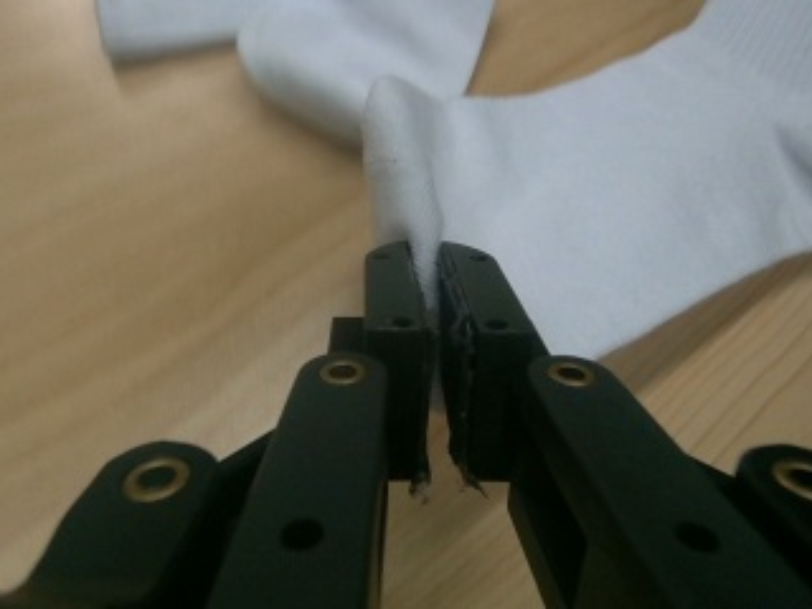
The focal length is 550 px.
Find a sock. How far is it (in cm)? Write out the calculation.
Location: (318, 44)
Edges: (247, 72), (470, 72)
Apparent size = 470 - 247 = 223 px
True size ~ 8.1 cm
Depth = focal length * true size / apparent size = 550 * 8.1 / 223 = 20.0 cm
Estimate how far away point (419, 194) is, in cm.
12.4
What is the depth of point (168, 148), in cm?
18.5
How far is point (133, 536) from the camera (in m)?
0.052
